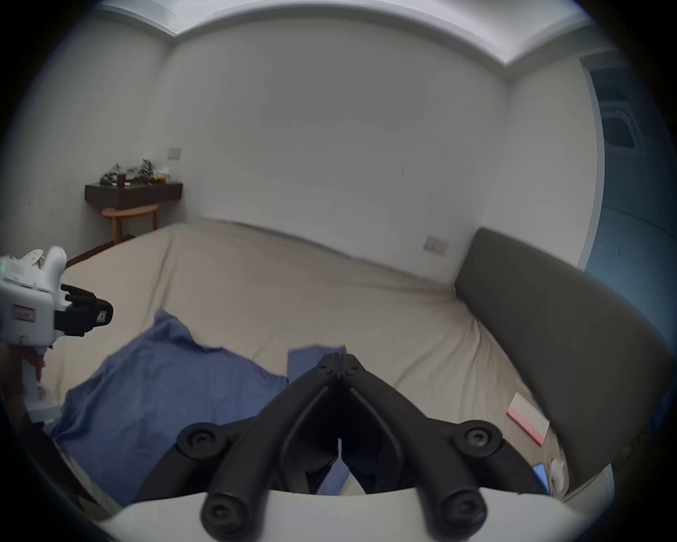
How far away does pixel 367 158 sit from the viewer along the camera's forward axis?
1.12 meters

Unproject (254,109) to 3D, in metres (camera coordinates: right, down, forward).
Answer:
(-0.577, -1.118, 1.011)

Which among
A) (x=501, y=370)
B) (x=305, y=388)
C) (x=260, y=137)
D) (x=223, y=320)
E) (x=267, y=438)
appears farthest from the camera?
(x=260, y=137)

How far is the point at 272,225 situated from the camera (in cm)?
132.0

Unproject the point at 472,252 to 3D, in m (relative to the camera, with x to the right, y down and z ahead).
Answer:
(0.925, -0.130, 1.183)

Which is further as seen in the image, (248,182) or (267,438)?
(248,182)

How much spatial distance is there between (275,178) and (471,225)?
4.582 ft

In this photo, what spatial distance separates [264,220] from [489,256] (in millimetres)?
1491

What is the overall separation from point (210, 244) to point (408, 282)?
3.784 ft

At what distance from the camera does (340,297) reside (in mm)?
804

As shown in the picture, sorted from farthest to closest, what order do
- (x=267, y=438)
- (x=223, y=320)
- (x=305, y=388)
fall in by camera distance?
(x=223, y=320) > (x=305, y=388) > (x=267, y=438)

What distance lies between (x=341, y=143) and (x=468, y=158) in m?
0.87

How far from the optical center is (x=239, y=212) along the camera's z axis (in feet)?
4.26

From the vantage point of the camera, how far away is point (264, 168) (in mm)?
1174

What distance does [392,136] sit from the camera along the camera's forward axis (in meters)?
1.05

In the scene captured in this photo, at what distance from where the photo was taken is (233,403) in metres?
0.30

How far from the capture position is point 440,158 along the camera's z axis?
3.502ft

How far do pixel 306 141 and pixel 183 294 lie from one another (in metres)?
1.11

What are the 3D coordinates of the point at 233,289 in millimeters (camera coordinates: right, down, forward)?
(-368, 62, 647)

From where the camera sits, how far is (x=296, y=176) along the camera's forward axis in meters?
1.19

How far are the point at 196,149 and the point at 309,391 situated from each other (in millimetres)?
1816

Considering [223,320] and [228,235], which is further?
[228,235]
